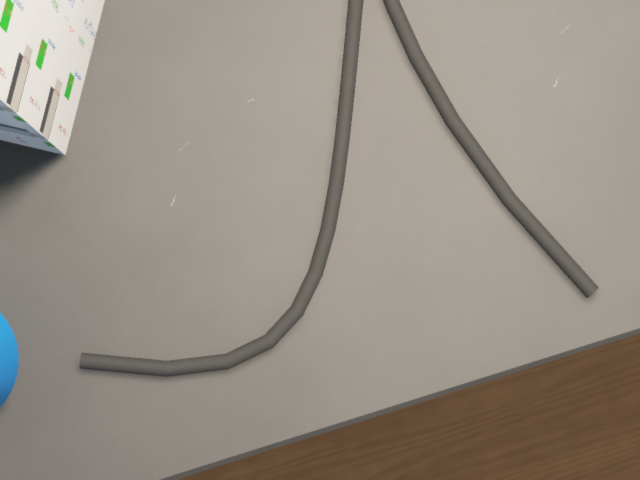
Give me the depth of pixel <468, 141>. A rough figure will do. Roughly 55 cm.
How much is the distance from pixel <226, 433> to pixel <567, 274>? A rough figure will do. Roughly 14 cm in a straight line.
Pixel <226, 433> or pixel <603, 382>: which one is nearer the camera? That would be pixel <226, 433>.
Which one's nearer, pixel <17, 103> or pixel <430, 330>? I'd say pixel <17, 103>.
Give the 3D distance separating pixel <603, 382> and pixel <430, 330>. A rough figure will do. roughly 67 cm
Can you tell how far pixel <10, 314> is from the camera? A rough figure will do. It's 55 cm away.
Estimate the distance from the camera to pixel <567, 274>. A rough figure will do. I'd say 55 cm.
